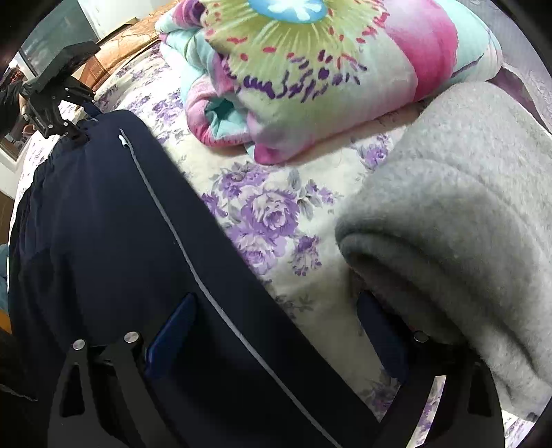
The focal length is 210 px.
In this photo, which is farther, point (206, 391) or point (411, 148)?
point (206, 391)

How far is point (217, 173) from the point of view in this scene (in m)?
0.173

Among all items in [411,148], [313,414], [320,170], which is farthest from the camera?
[320,170]

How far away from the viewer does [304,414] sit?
0.375 feet

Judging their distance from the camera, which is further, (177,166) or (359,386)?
(177,166)

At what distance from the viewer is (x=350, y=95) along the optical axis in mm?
117

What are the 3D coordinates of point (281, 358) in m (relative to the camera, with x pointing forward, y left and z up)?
(0.129, -0.002, -0.085)

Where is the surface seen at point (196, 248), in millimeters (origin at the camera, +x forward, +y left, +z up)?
(150, 60, -10)

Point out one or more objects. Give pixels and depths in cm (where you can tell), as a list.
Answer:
- pants (104, 224): 14.5 cm
- thick grey blanket (465, 206)

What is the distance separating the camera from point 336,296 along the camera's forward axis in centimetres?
14.2

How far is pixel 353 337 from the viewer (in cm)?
13.3

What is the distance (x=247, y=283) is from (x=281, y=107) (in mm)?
118

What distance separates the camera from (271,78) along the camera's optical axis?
0.097 meters

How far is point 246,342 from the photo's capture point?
13.1 cm

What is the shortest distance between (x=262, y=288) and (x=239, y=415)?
0.102 metres

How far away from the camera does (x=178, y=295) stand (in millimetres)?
138

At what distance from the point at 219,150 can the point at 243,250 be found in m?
0.095

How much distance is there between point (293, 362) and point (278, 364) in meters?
0.010
